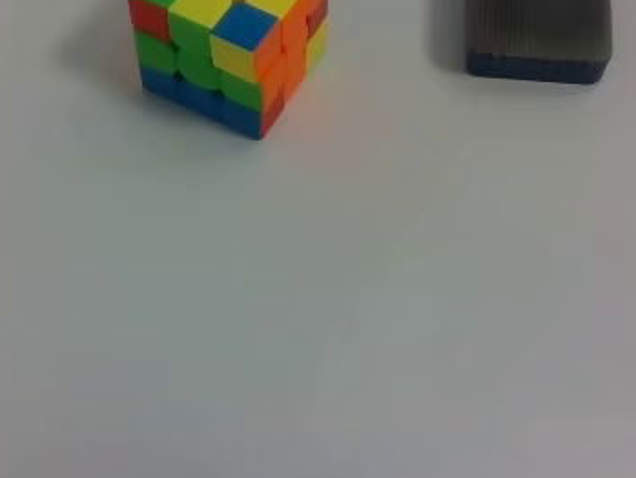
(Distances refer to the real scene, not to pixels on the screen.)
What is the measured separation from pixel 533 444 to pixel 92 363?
10.3 cm

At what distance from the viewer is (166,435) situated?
25.1cm

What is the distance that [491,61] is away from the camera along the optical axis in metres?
0.30

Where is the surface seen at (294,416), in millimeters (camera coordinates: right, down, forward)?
(-6, 41, 255)

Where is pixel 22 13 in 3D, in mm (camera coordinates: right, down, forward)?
(-88, -67, 319)

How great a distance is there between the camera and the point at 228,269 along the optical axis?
0.903 feet

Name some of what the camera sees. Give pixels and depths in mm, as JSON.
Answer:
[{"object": "multicoloured puzzle cube", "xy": [228, 42], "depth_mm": 266}]

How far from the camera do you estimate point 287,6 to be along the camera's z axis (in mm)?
270

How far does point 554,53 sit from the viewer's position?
0.30 metres

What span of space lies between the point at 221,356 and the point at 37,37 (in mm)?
117

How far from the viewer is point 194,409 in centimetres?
25.4

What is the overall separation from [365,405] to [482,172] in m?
0.07

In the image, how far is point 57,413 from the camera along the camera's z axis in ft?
0.83

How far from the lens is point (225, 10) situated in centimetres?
27.0

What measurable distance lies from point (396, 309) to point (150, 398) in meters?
0.06
